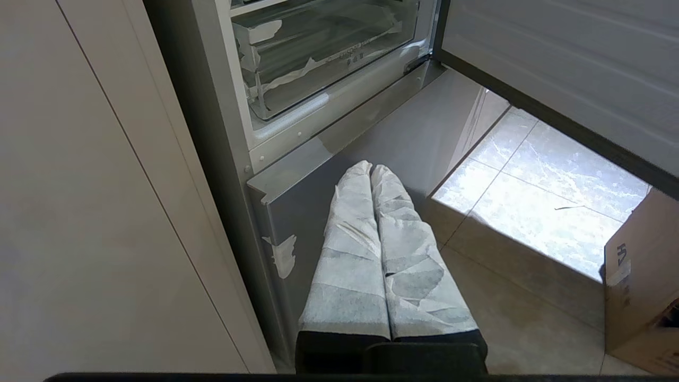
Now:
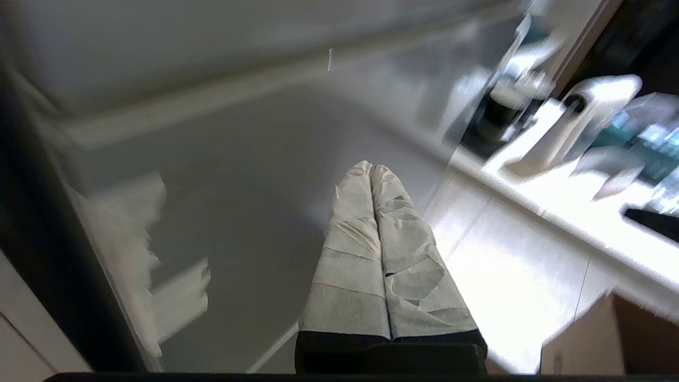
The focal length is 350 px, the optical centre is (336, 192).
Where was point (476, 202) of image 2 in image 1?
[524, 126]
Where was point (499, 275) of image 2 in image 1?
[550, 188]
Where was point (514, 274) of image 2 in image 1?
[567, 187]
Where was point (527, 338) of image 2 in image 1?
[581, 241]
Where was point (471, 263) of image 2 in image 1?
[520, 179]
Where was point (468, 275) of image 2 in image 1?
[516, 190]
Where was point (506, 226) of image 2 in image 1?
[557, 145]
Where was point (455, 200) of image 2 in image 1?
[502, 125]
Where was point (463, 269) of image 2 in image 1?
[512, 185]
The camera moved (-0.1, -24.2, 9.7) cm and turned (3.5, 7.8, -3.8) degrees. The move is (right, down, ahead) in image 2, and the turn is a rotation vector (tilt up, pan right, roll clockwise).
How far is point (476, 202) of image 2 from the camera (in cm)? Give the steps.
Same point in image 1: (524, 126)
Lens distortion: small
Corrected for the turn = (524, 126) rotated by (-3.5, -7.8, 3.8) degrees = (468, 161)
Parallax in y = 161 - 202 = -41 px
Pixels from centre = 161 - 192 = -31 px
Depth = (focal length * move down - pixels from centre * move ahead) / parallax = (350 * (-24.2) - (-31) * 9.7) / (-41) = (-8470 - (-300.7)) / (-41) = -8169.3 / (-41) = 199.3 cm
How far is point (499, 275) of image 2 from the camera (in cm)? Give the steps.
Same point in image 1: (550, 188)
Lens distortion: small
Corrected for the turn = (550, 188) rotated by (-3.5, -7.8, 3.8) degrees = (489, 221)
Parallax in y = 221 - 275 = -54 px
Pixels from centre = 221 - 192 = 29 px
Depth = (focal length * move down - pixels from centre * move ahead) / parallax = (350 * (-24.2) - 29 * 9.7) / (-54) = (-8470 - 281.3) / (-54) = -8751.3 / (-54) = 162.1 cm
